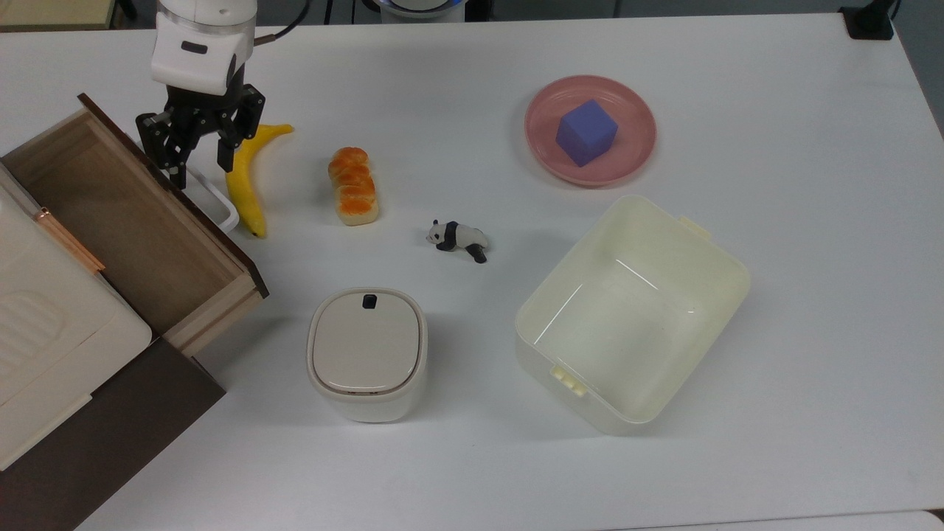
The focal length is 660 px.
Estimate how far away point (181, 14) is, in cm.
58.4
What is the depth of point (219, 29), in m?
0.594
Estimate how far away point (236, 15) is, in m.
0.594
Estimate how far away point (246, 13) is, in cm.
60.3
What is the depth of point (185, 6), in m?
0.575
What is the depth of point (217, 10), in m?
0.581
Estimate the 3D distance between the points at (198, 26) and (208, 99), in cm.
8.5
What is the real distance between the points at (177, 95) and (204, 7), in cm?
11.2
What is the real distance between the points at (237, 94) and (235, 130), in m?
0.071
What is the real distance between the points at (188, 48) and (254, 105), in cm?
15.9
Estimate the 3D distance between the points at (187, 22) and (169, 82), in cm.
5.6
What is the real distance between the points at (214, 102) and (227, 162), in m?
0.132
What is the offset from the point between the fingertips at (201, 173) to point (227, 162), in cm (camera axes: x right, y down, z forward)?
2.7, -1.4, 0.9
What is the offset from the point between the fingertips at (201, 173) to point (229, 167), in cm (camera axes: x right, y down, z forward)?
2.8, -0.9, 1.3
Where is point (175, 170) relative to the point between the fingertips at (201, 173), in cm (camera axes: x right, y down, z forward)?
-1.0, 0.3, -4.7
